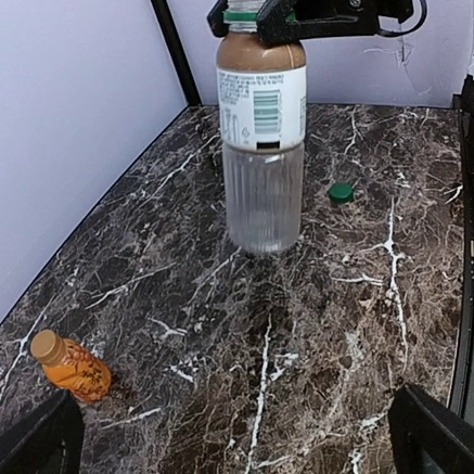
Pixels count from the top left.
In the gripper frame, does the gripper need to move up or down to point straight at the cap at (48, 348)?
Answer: Down.
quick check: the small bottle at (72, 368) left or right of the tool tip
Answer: Left.
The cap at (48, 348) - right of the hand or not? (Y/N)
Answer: N.
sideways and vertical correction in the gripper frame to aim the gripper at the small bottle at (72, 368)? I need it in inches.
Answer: 7.5 in to the left, 9.4 in down.
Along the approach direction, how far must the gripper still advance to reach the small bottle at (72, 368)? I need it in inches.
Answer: 8.6 in.
